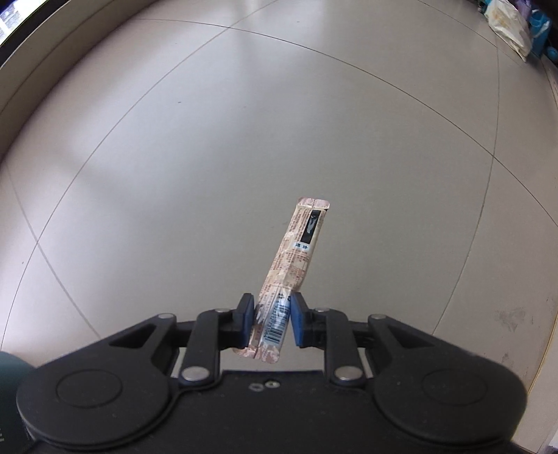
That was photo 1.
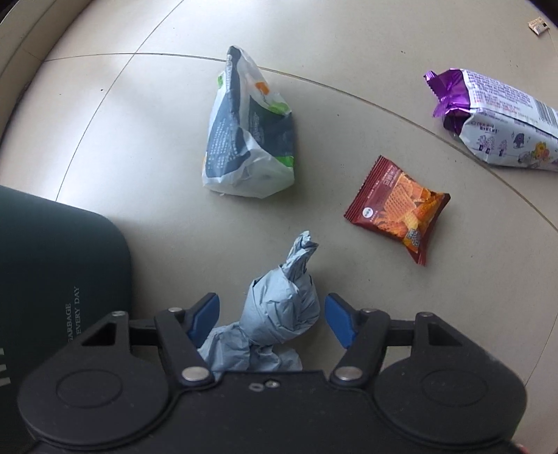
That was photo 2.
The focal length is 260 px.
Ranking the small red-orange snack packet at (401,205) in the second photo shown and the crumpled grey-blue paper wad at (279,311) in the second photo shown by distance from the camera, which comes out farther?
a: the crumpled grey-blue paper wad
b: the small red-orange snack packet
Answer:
b
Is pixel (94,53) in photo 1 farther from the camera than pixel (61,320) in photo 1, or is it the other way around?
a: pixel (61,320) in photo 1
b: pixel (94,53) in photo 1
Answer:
b
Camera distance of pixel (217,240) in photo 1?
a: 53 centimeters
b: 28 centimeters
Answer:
b
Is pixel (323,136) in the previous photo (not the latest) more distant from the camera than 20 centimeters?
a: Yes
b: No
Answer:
a
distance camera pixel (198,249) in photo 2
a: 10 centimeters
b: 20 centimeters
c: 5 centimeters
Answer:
b
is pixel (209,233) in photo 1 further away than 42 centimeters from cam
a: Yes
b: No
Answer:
b
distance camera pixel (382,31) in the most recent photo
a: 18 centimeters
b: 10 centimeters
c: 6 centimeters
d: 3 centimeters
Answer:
a
